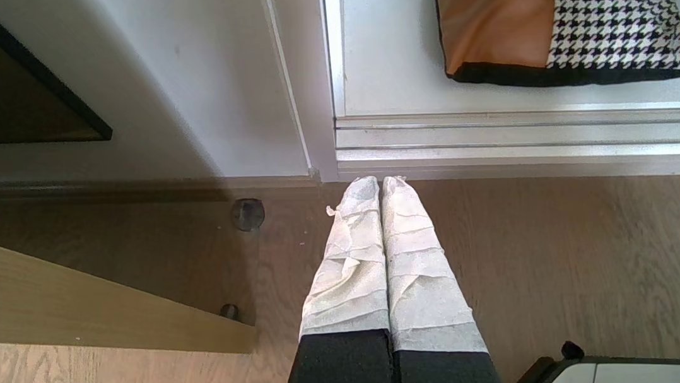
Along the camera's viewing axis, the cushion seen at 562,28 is 26.9 inches out.
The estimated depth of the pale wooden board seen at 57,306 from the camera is 9.1 inches.
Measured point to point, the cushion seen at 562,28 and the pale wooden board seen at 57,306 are 30.2 inches apart.
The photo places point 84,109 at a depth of 20.2 inches.
